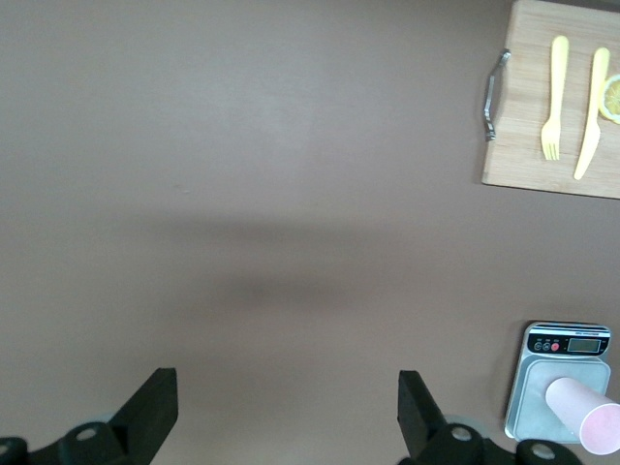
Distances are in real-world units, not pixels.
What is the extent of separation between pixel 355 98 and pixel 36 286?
0.496 metres

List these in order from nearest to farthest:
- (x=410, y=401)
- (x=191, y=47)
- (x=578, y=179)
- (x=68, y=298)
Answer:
1. (x=410, y=401)
2. (x=191, y=47)
3. (x=68, y=298)
4. (x=578, y=179)

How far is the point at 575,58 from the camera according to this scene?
20.20 inches

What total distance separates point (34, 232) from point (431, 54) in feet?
1.879

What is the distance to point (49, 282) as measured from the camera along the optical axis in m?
0.501

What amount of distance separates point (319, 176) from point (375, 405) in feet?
1.208

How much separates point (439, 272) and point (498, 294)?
10.5cm

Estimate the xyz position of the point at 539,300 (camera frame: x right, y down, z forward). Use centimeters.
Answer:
(35.5, 10.1, 58.4)

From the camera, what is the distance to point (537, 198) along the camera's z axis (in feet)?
1.806

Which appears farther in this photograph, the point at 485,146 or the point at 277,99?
the point at 485,146

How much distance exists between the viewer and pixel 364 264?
1.782ft

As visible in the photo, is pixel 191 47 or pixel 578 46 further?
pixel 578 46

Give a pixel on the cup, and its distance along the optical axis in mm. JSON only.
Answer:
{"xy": [585, 420], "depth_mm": 492}

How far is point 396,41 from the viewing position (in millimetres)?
487

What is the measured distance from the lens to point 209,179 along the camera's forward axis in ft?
1.632

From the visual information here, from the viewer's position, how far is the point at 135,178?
487 mm

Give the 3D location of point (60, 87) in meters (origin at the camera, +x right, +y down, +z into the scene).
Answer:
(-0.310, -0.183, 0.457)

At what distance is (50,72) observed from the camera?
1.485ft
